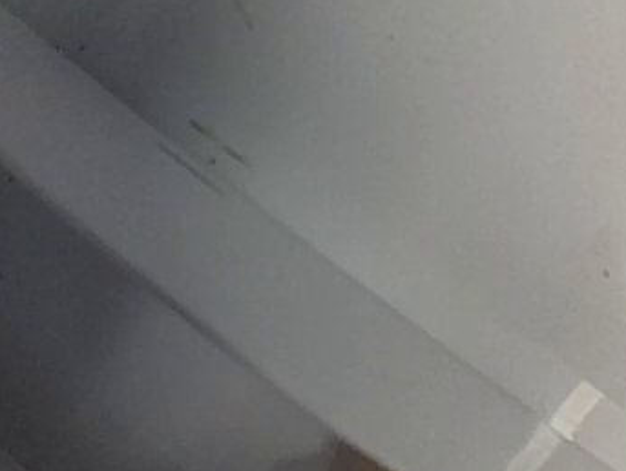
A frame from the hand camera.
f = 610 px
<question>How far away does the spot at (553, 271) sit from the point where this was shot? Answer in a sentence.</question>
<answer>The z-distance from the camera to the spot at (553, 271) is 77 millimetres.</answer>
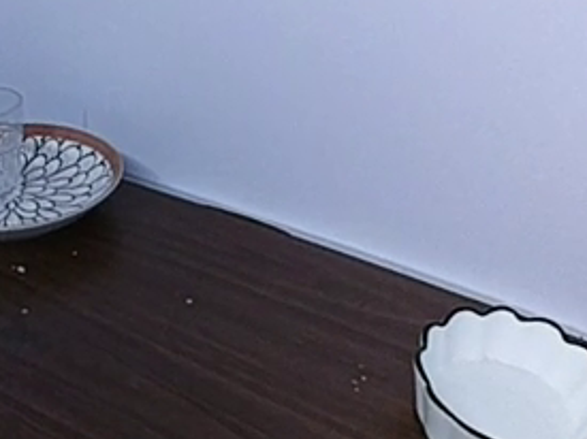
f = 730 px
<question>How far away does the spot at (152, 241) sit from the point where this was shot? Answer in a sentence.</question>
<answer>The z-distance from the camera to the spot at (152, 241) is 605 millimetres.</answer>
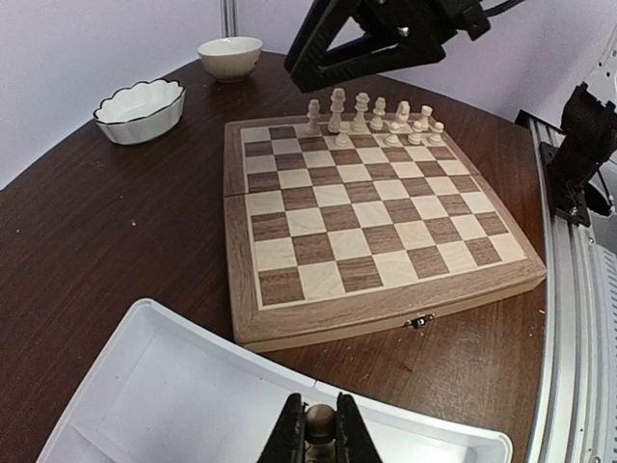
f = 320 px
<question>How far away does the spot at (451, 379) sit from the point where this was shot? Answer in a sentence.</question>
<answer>The z-distance from the camera to the spot at (451, 379) is 219 millimetres.</answer>
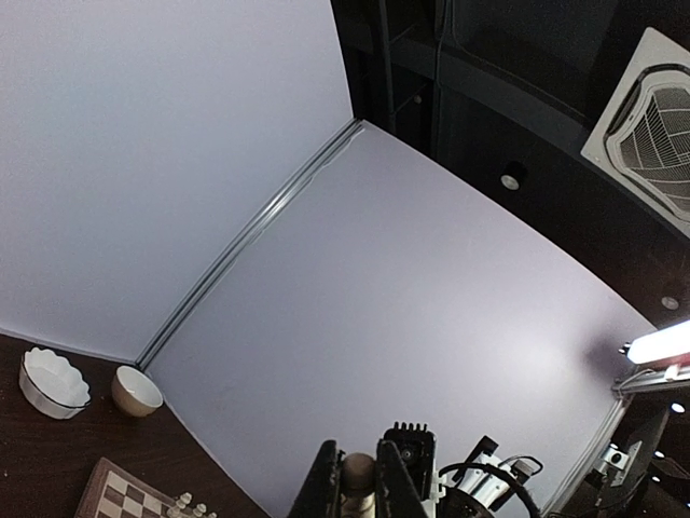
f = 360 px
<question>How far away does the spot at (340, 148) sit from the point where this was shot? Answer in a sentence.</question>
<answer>The z-distance from the camera to the spot at (340, 148) is 1025 millimetres.</answer>
